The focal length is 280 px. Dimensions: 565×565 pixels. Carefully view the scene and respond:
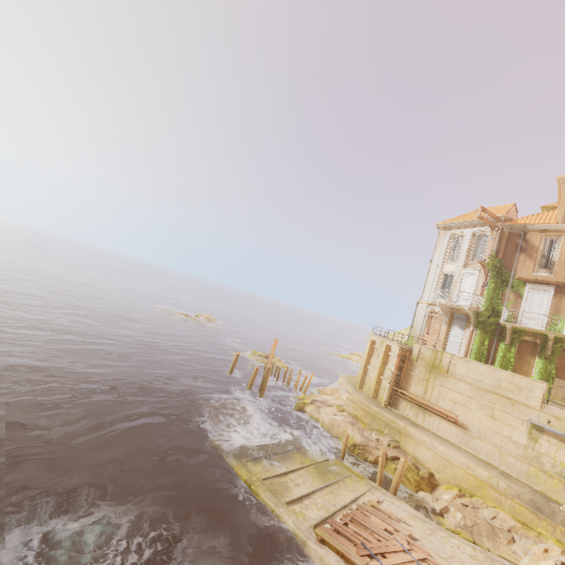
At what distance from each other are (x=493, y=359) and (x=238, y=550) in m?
22.4

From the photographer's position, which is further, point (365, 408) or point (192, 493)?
point (365, 408)

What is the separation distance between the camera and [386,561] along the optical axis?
1023 cm

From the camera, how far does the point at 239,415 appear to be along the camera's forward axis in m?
21.2

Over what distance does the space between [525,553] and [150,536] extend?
52.6ft

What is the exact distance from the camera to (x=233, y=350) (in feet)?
143

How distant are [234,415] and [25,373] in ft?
47.3

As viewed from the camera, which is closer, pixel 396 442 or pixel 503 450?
pixel 503 450

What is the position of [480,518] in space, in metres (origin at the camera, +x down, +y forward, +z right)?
(11.91, 14.24, 9.99)

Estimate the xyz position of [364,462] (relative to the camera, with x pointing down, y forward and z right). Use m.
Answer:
(12.09, 19.02, 5.50)

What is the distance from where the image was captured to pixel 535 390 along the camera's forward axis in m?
16.5

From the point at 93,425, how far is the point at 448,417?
22.2 meters

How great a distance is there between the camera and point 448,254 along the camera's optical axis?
28.3m

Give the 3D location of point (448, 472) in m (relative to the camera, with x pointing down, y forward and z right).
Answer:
(11.48, 17.05, 9.99)

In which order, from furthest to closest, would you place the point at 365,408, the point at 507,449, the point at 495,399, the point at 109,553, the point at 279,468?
the point at 365,408 → the point at 495,399 → the point at 507,449 → the point at 279,468 → the point at 109,553

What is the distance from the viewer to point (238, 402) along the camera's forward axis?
24.2 m

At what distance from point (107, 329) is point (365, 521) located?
34.2 metres

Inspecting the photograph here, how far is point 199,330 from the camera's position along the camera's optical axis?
51.6m

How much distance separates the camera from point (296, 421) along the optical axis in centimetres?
2366

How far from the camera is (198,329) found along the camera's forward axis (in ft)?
170

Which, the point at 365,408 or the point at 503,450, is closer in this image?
the point at 503,450

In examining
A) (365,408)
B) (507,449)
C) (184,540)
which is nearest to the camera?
(184,540)

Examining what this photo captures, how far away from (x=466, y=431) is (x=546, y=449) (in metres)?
3.87
